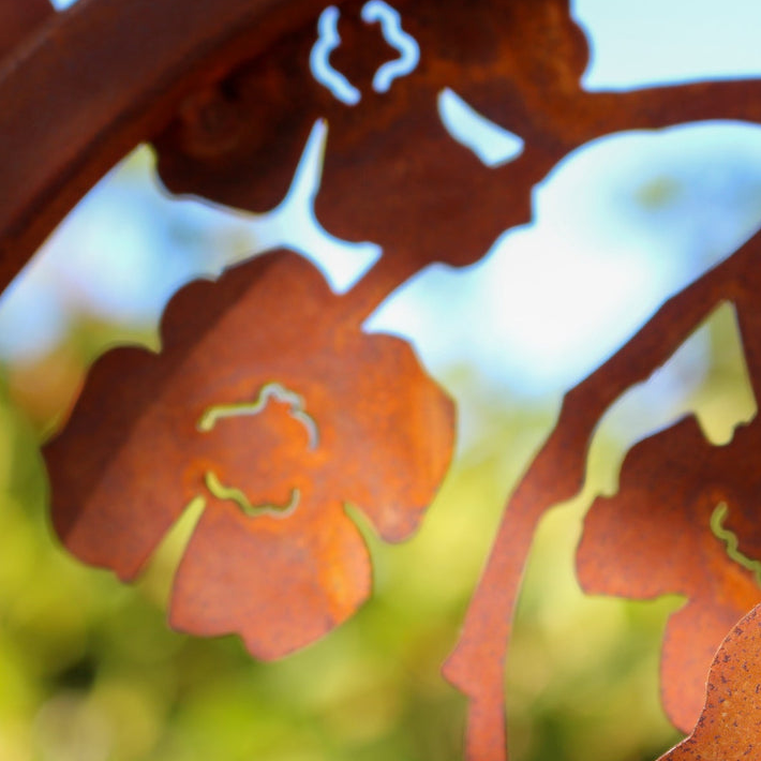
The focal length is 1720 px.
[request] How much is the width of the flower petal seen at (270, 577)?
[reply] 1.3 inches
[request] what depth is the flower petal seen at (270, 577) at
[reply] 11.7 inches
